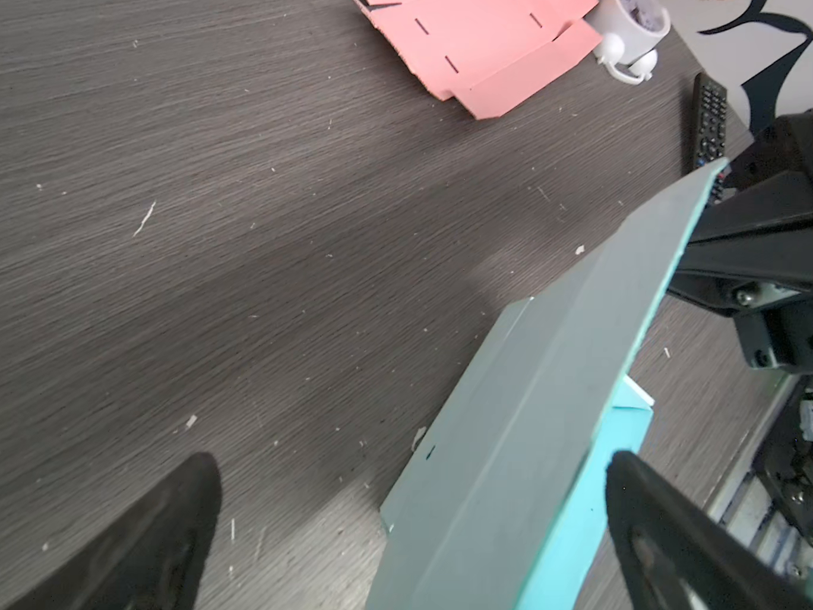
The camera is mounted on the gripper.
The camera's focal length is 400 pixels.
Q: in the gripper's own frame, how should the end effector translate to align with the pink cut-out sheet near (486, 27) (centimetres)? right 8.5 cm and up 9.5 cm
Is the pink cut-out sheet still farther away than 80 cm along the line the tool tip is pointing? nope
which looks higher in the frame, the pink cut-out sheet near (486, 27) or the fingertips the pink cut-out sheet near (486, 27)
